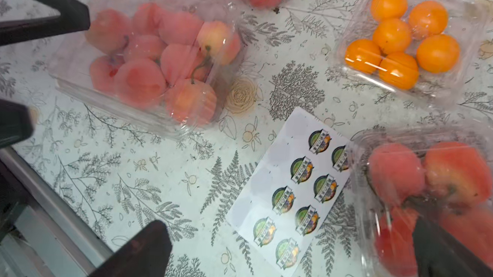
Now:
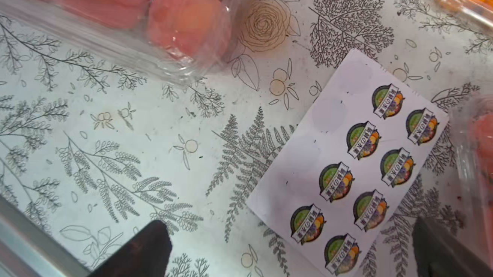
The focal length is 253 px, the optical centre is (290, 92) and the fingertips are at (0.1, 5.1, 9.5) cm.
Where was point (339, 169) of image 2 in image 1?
[285, 191]
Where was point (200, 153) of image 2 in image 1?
[197, 184]
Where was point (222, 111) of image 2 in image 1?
[212, 155]
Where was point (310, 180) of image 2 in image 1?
[266, 200]
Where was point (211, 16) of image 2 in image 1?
[196, 97]
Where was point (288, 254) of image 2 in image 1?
[252, 254]
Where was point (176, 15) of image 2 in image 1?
[178, 98]
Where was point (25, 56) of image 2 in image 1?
[98, 126]
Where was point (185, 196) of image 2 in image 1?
[187, 214]
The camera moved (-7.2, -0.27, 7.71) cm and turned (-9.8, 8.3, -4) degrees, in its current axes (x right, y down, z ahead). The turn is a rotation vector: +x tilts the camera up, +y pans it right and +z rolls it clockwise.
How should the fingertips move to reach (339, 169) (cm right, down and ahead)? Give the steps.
Match in image 1: (285, 191)
Lens distortion: small
With the camera's turn undone = (285, 191) rotated by (9.8, -8.3, 4) degrees = (244, 143)
Disparity in x = 244 − 339 = -95 px
Pixels from centre = 244 − 290 = -46 px
Depth = (focal length × move right − pixels from centre × move ahead) / disparity = (253 × (-7.2) − (-46) × 7.71) / (-95) = (-1821.6 − (-354.66)) / (-95) = -1466.94 / (-95) = 15.4 cm
Right of the camera ≈ 3.0 cm
Down from the camera ≈ 4.4 cm
Offset = (right, down, depth) − fingertips = (3.0, 4.4, 15.4) − (0.1, 5.1, 9.5) = (2.9, -0.7, 5.9) cm
Is that point where the fingertips would close? no
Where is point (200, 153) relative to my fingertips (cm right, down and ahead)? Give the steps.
Match in image 1: (197, 184)
Lens distortion: small
With the camera's turn undone = (197, 184) rotated by (9.8, -8.3, 4) degrees = (153, 134)
Disparity in x = 153 − 200 = -47 px
Pixels from centre = 153 − 290 = -137 px
Depth = (focal length × move right − pixels from centre × move ahead) / disparity = (253 × (-7.2) − (-137) × 7.71) / (-47) = (-1821.6 − (-1056.27)) / (-47) = -765.33 / (-47) = 16.3 cm
Right of the camera ≈ -5.8 cm
Down from the camera ≈ 3.7 cm
Offset = (right, down, depth) − fingertips = (-5.8, 3.7, 16.3) − (0.1, 5.1, 9.5) = (-5.9, -1.4, 6.8) cm
Is that point where the fingertips would close? no
